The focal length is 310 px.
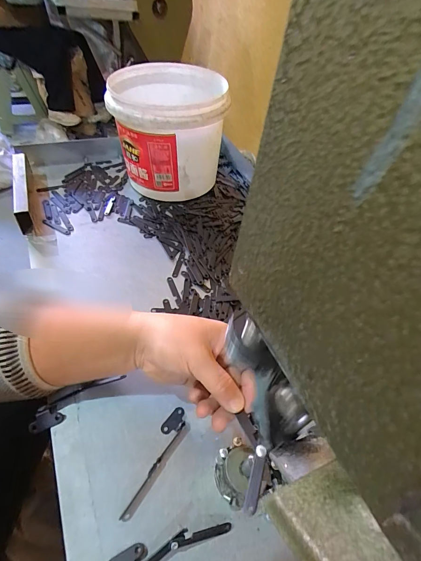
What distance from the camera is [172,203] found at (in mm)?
542

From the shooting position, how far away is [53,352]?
27.2 cm

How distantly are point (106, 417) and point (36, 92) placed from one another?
249.6 centimetres

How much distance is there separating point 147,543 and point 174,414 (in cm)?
10.1

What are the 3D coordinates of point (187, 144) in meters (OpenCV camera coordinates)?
(-0.034, -0.198, 0.463)

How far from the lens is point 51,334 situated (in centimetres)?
27.1

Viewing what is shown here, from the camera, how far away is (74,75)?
2.138m

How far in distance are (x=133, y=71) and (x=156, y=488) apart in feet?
1.918

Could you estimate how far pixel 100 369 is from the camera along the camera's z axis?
0.933 ft

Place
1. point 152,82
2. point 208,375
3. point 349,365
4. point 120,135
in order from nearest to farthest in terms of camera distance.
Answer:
point 349,365 → point 208,375 → point 120,135 → point 152,82

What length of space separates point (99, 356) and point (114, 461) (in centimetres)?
9.5

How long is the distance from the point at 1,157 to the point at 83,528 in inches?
77.64

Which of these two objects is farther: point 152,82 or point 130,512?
point 152,82

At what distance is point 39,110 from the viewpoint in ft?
6.873

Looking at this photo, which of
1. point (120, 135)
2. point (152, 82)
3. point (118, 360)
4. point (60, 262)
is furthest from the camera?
point (152, 82)

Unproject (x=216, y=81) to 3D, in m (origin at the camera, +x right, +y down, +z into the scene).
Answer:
(0.010, -0.346, 0.551)

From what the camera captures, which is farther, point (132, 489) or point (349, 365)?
point (132, 489)

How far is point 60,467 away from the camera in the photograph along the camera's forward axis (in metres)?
0.270

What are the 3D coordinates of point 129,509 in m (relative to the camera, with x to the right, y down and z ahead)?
(-0.067, 0.190, 0.254)

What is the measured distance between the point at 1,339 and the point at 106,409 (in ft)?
0.379

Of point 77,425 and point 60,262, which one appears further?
point 60,262

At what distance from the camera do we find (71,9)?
1463 mm

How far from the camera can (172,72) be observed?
53.7 centimetres
